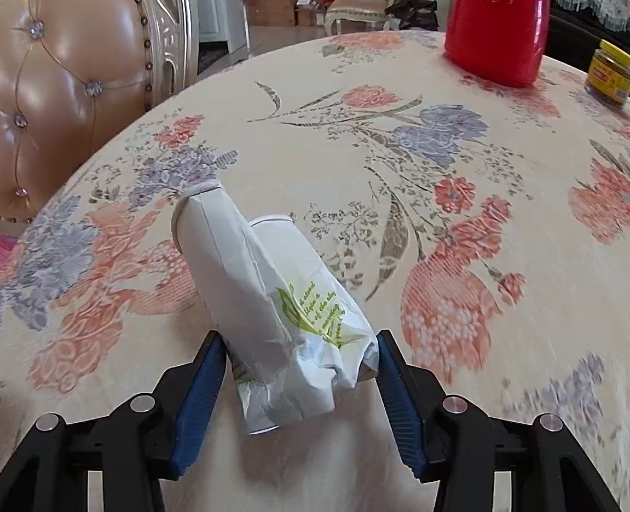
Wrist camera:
the floral tablecloth near (543, 278) depth estimate: 16.3 cm
which farther the surface at (559, 70) vs the surface at (60, 128): the surface at (559, 70)
3D dist the floral tablecloth near (543, 278) to the surface at (60, 128): 52.9 cm
3D dist the surface at (261, 46) to the surface at (276, 369): 331.8 cm
the surface at (148, 298) z distance from camera: 15.5 cm
the surface at (342, 107) to the surface at (148, 298) straight line: 21.8 cm
the surface at (261, 46) distance from viewpoint: 269.6 cm
